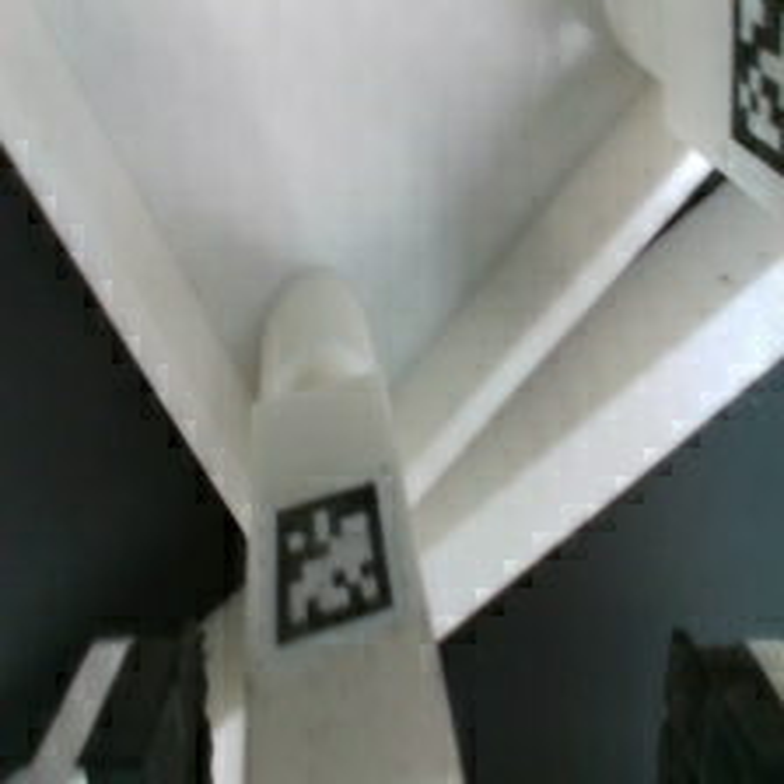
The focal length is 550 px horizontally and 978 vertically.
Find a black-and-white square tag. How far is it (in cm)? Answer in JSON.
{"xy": [330, 551], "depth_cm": 10.2}
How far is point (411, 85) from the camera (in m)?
0.149
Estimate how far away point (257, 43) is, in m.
0.138
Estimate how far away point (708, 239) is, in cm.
16.7
